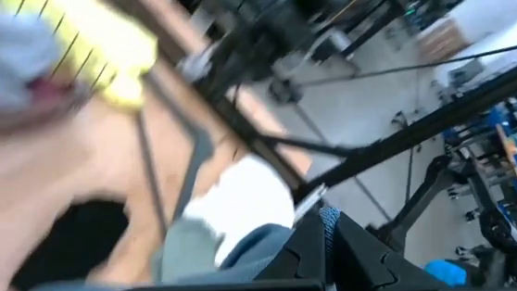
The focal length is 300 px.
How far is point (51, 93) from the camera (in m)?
0.44
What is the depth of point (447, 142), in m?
6.10
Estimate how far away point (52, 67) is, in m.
0.44
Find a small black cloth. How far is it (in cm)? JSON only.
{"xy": [77, 246], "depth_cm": 43.2}
